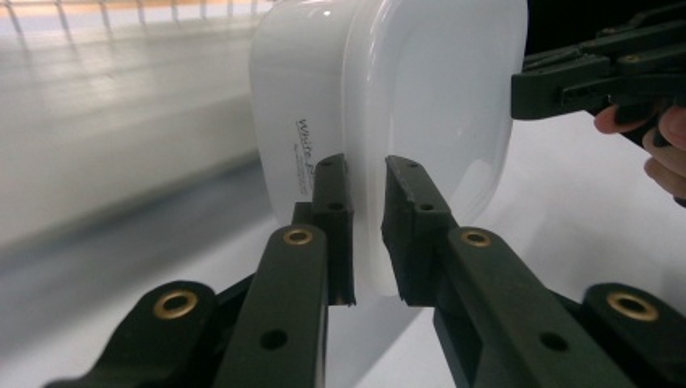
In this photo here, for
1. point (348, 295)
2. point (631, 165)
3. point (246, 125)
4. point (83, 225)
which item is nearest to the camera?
point (348, 295)

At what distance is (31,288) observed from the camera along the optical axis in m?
0.15

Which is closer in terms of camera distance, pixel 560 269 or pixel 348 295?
pixel 348 295

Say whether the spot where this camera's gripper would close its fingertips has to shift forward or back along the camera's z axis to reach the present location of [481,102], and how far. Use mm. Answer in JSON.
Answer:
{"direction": "forward", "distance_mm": 71}

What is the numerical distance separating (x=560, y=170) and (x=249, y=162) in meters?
0.30

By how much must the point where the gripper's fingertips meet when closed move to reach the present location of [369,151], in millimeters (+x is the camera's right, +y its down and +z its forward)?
(4, -10, 8)

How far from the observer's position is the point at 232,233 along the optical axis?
0.659 feet

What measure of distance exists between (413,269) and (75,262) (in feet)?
0.55

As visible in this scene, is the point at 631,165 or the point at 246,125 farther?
the point at 631,165

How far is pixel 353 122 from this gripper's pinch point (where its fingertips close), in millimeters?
20

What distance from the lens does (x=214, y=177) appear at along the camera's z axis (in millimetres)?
218

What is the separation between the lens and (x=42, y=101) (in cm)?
20.2

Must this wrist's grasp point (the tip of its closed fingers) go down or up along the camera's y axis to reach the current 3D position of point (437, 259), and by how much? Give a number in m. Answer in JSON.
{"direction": "down", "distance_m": 0.020}

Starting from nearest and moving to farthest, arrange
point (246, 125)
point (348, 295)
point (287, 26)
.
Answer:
1. point (348, 295)
2. point (287, 26)
3. point (246, 125)

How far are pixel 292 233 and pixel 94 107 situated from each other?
202mm

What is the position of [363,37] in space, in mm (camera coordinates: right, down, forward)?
(6, -46, 104)

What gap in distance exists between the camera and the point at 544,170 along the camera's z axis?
13.53 inches

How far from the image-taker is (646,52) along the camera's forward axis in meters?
0.17

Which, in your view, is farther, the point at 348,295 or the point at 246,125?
the point at 246,125

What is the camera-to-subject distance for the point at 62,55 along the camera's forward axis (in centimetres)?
22.9

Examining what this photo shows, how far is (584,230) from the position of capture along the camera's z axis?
0.30m

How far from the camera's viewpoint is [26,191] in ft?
0.54

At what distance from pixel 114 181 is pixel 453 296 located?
0.18 meters

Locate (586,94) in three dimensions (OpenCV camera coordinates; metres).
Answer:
(0.116, -0.047, 0.165)

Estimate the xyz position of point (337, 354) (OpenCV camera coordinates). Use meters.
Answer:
(-0.003, 0.081, 0.176)

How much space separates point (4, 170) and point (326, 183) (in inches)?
6.92

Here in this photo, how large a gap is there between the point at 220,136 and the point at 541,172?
0.29 meters
